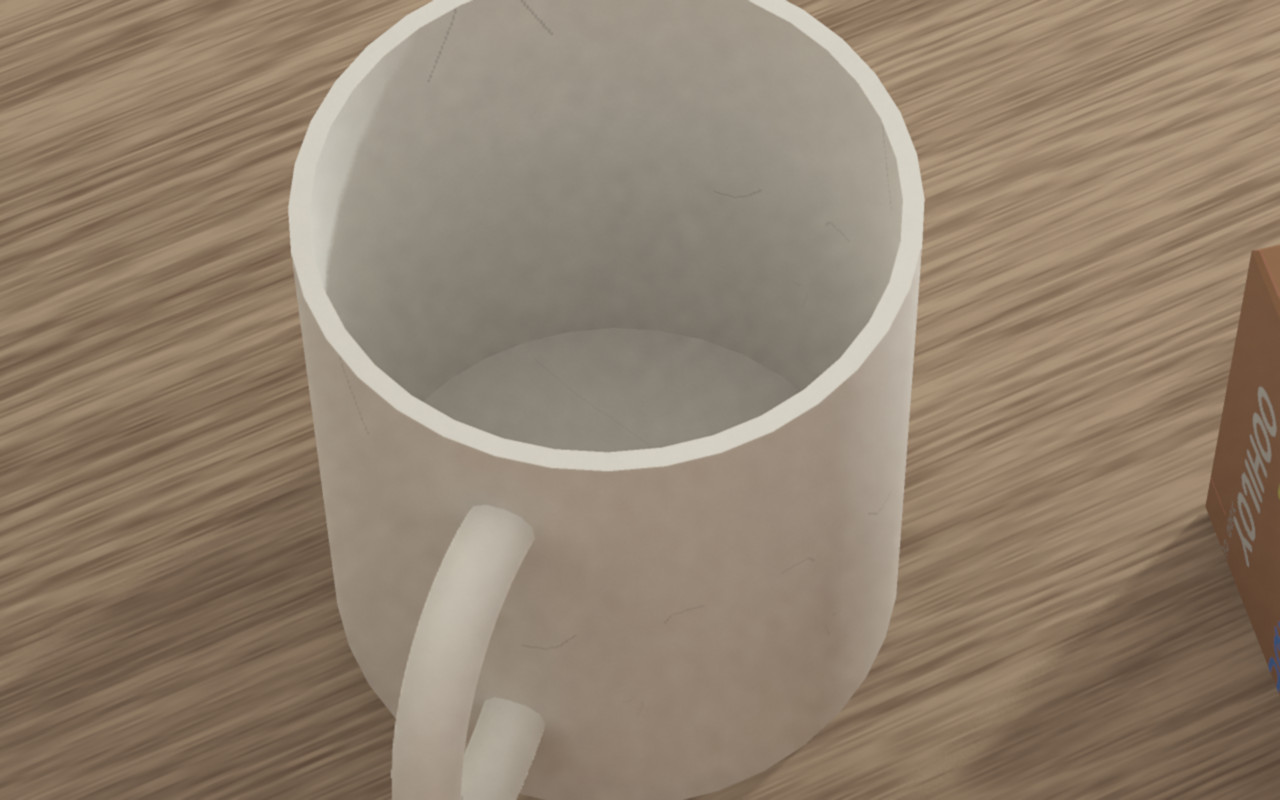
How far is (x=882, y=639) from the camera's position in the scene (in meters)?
0.686

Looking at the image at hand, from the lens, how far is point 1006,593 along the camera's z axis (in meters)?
0.692

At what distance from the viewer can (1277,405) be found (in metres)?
0.646

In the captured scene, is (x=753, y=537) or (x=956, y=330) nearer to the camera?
(x=753, y=537)

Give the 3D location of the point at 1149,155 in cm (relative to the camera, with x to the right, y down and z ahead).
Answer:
(8.6, -4.1, 74.0)

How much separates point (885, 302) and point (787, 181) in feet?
0.208

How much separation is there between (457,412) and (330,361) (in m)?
0.100

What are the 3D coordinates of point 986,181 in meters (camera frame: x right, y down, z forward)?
(0.058, -0.037, 0.737)

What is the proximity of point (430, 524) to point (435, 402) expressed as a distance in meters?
0.092

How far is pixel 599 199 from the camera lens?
0.687m

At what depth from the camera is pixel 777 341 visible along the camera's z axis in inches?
27.70

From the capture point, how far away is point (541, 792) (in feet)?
2.202

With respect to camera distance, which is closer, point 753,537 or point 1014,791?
point 753,537

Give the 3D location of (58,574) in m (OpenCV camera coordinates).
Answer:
(-0.092, 0.028, 0.696)

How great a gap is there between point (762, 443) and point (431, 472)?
0.153 ft

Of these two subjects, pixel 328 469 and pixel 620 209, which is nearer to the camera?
pixel 328 469

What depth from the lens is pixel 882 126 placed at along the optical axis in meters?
0.625

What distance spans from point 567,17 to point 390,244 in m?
0.047

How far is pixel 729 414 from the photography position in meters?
0.707

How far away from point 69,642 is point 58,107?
0.348 ft

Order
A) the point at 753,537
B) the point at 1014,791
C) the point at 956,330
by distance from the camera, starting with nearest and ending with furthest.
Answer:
1. the point at 753,537
2. the point at 1014,791
3. the point at 956,330

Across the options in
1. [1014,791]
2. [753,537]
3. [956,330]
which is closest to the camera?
[753,537]

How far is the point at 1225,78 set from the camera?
749mm
